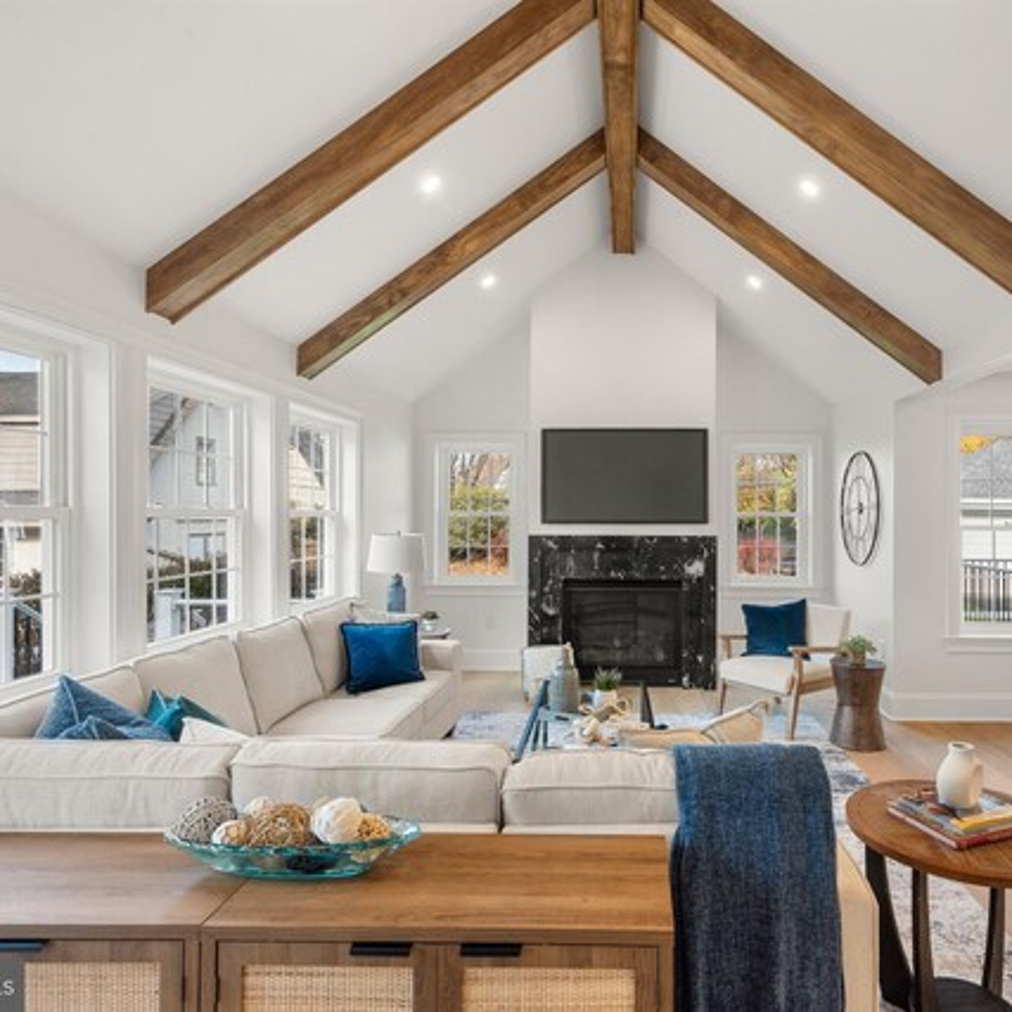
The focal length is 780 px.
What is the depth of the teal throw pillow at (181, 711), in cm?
257.1
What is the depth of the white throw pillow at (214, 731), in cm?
222.1
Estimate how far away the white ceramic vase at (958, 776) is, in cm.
201.4
